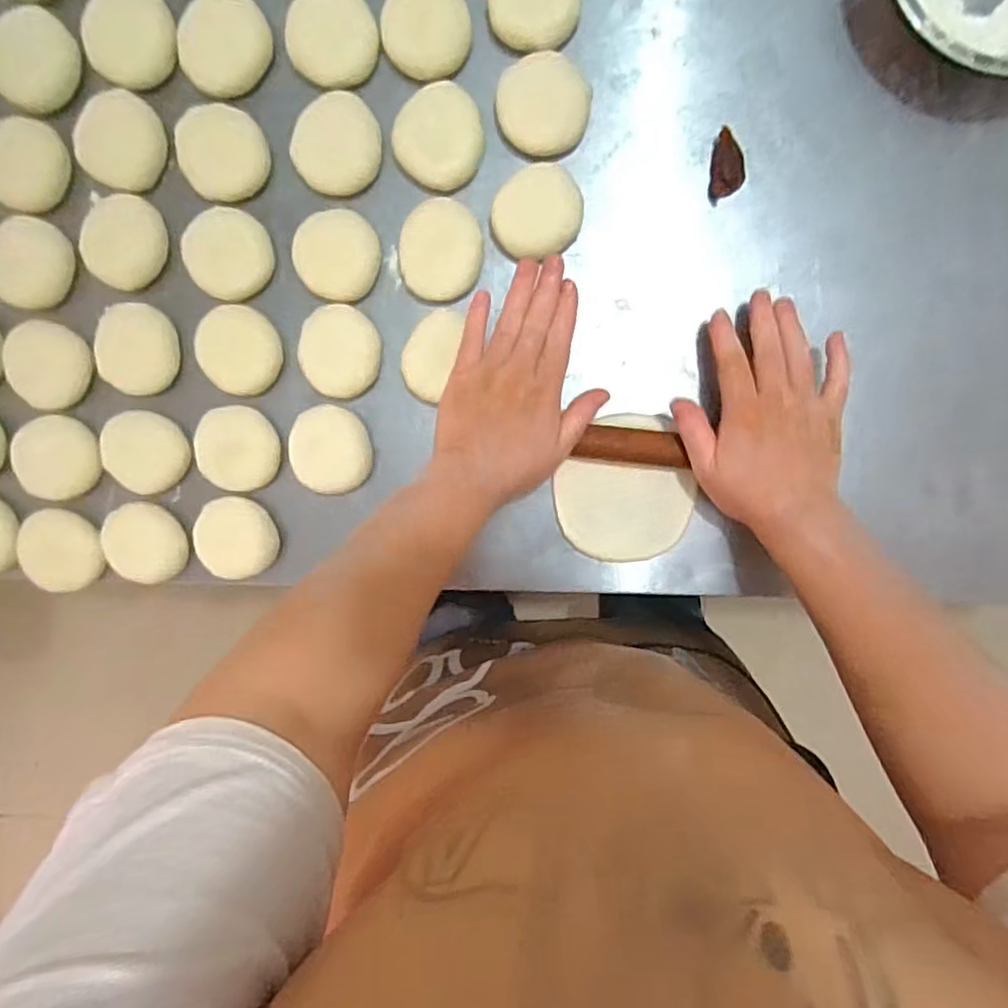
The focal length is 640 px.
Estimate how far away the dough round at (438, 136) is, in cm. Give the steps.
Edges: (441, 81), (441, 193)
Real size ≈ 8.4 cm
Apparent size = 193 - 81 = 112 px
Distance = focal length × real size / apparent size = 640 × 8.4 / 112 = 48.0 cm
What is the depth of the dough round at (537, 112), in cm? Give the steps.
Edges: (542, 51), (542, 159)
Real size ≈ 7.9 cm
Apparent size = 159 - 51 = 108 px
Distance = focal length × real size / apparent size = 640 × 7.9 / 108 = 46.8 cm
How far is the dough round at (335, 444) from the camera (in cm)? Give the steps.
Edges: (330, 404), (330, 495)
Real size ≈ 7.3 cm
Apparent size = 495 - 404 = 91 px
Distance = focal length × real size / apparent size = 640 × 7.3 / 91 = 51.3 cm
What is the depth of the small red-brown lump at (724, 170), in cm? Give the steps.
Edges: (723, 126), (715, 205)
Real size ≈ 5.9 cm
Apparent size = √((723 - 715)² + (205 - 126)²) = 79 px
Distance = focal length × real size / apparent size = 640 × 5.9 / 79 = 47.8 cm
